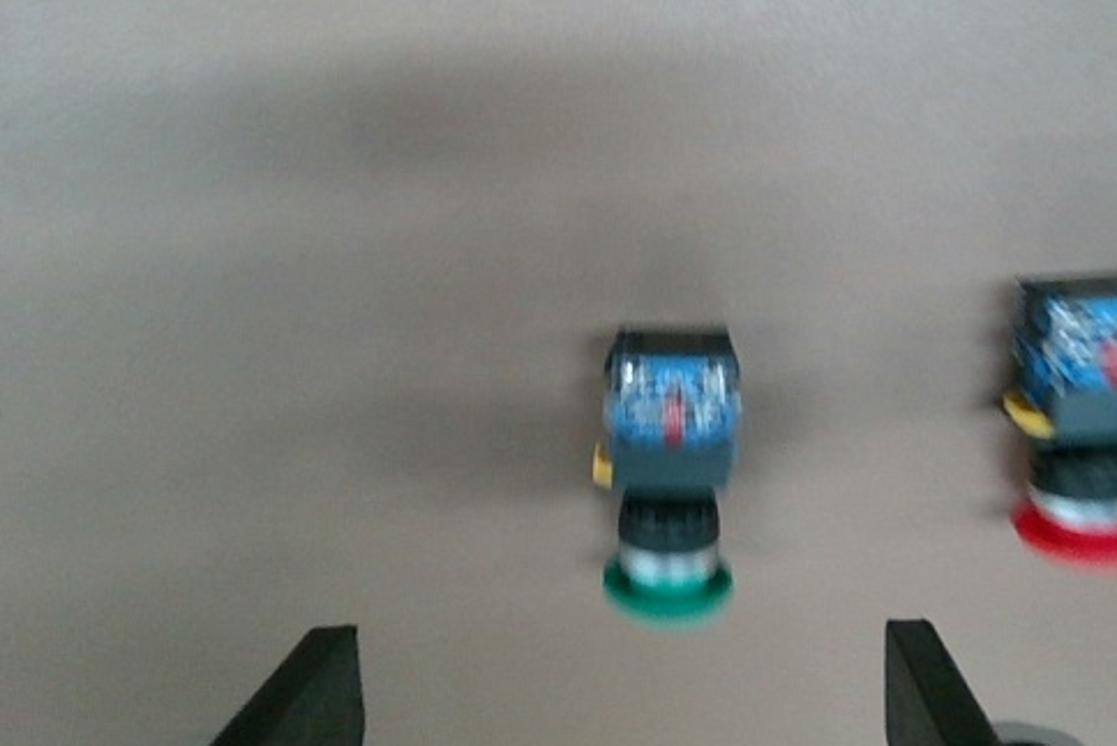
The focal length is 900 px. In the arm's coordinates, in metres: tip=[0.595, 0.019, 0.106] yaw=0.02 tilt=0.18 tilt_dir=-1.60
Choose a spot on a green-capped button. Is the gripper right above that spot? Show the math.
Green-capped button: at (672, 479)
Spot straight below the gripper: (639, 455)
Error right in the picture ≈ 0.008 m
Error up in the picture ≈ -0.008 m
Picture right, in the arm's axes = (cos(yaw), sin(yaw)) = (cos(0.02), sin(0.02)) = (1.000, 0.020)
Picture up, in the arm's axes = (-sin(yaw), cos(yaw)) = (-0.020, 1.000)
Move = error right × picture right + error up × picture up = 0.008 × (1.000, 0.020) + (-0.008) × (-0.020, 1.000) = (0.008, -0.008) m
New position = tip + move = (0.595, 0.019) + (0.008, -0.008) = (0.603, 0.011) m
Distance to move = √(0.008² + (-0.008)²) = 0.011 m
Lined up (within 0.02 m)? 0.011 < 0.02, so yes
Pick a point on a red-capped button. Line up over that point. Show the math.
Red-capped button: at (1090, 426)
Spot straight below the gripper: (639, 455)
Error right in the picture ≈ 0.119 m
Error up in the picture ≈ 0.006 m
Picture right, in the arm's axes = (cos(yaw), sin(yaw)) = (cos(0.02), sin(0.02)) = (1.000, 0.020)
Picture up, in the arm's axes = (-sin(yaw), cos(yaw)) = (-0.020, 1.000)
Move = error right × picture right + error up × picture up = 0.119 × (1.000, 0.020) + 0.006 × (-0.020, 1.000) = (0.119, 0.008) m
New position = tip + move = (0.595, 0.019) + (0.119, 0.008) = (0.714, 0.027) m
Distance to move = √(0.119² + 0.008²) = 0.119 m
Lined up to begin with (within 0.02 m)? 0.119 ≥ 0.02, so no
